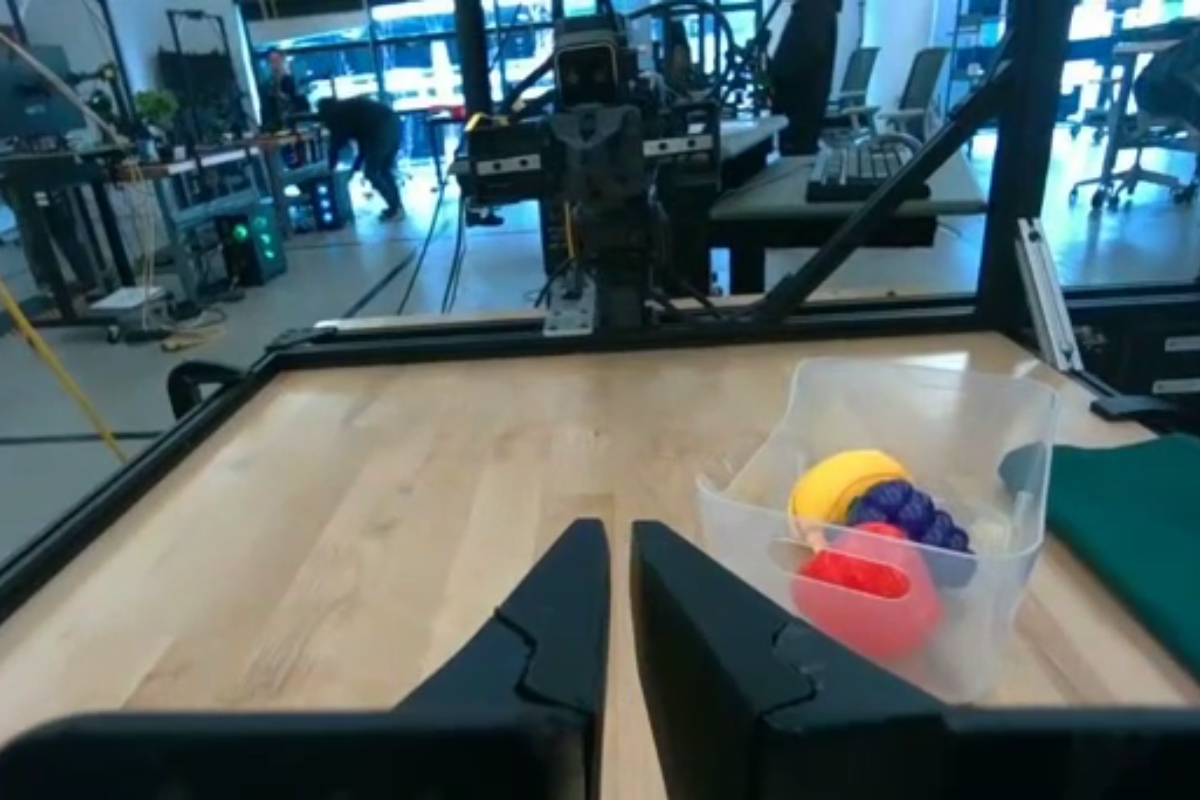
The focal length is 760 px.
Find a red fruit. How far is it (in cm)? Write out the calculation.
Position in the image: (861, 588)
Edge pixels: (831, 545), (908, 651)
Span in pixels = √((908 − 831)² + (651 − 545)²) = 131 px
Real span ≈ 5.3 cm
Distance = focal length × real span ÷ span in pixels = 760 × 5.3 ÷ 131 = 30.7 cm
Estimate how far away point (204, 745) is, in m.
0.035
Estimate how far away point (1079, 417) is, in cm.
54.7
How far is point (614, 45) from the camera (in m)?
0.542
